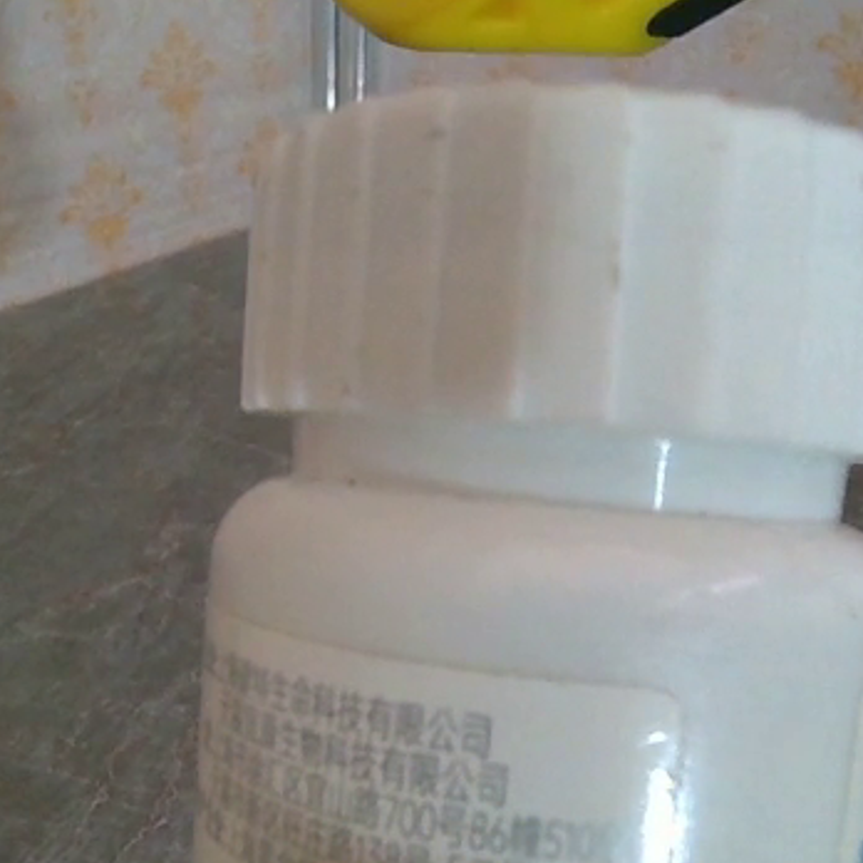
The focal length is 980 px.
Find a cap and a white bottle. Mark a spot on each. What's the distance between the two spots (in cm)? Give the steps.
Cap: pixel (650, 264), depth ≈ 4.9 cm
White bottle: pixel (551, 673), depth ≈ 4.9 cm
Gap across the image ≈ 2.1 cm
Depth gap = 4.9 - 4.9 = 0.0 cm
Total distance = √(gap across the image² + depth gap²) = √(2.1² + 0.0²) = 2.1 cm
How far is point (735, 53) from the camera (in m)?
0.559
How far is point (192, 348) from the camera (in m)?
0.503
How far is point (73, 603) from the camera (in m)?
0.337
